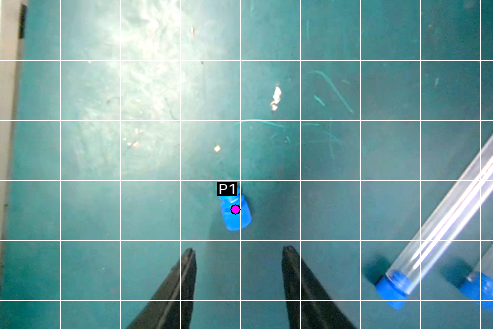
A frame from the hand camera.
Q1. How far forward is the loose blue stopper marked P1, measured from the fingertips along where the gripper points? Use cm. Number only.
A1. 2.1

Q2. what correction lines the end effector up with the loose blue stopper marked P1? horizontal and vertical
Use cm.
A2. left 0.1 / up 1.3

